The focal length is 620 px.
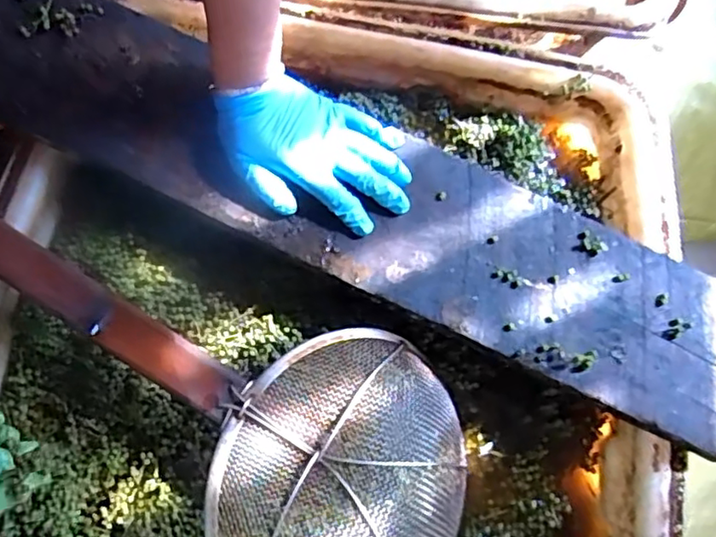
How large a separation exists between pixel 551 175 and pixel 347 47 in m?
0.230

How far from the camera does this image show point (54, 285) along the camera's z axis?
18.43 inches

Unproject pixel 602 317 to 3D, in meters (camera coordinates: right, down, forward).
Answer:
(0.196, 0.040, 0.541)

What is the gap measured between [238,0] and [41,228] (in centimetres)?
27.8

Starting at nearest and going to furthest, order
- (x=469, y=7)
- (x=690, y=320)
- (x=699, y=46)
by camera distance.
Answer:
(x=690, y=320)
(x=469, y=7)
(x=699, y=46)

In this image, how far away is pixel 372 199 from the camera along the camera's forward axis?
52.0 centimetres

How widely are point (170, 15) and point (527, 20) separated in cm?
34.4

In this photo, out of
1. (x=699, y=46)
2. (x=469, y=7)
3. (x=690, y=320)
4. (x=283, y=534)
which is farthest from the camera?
(x=699, y=46)

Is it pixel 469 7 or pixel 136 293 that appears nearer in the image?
pixel 136 293

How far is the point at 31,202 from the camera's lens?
505 millimetres

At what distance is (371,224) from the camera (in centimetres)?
51.5

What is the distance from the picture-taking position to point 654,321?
1.790ft

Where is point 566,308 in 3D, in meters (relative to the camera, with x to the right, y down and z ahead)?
(0.166, 0.033, 0.535)

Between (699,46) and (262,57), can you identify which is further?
(699,46)

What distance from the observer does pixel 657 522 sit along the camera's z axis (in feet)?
1.763

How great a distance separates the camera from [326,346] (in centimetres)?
49.3

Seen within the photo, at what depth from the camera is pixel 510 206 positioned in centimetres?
54.8

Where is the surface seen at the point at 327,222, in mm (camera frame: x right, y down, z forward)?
(-27, -39, 522)

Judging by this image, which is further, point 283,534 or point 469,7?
point 469,7

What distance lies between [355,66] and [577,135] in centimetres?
23.3

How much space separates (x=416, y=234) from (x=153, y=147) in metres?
0.232

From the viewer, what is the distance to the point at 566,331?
0.530 m

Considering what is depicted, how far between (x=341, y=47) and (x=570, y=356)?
346 millimetres
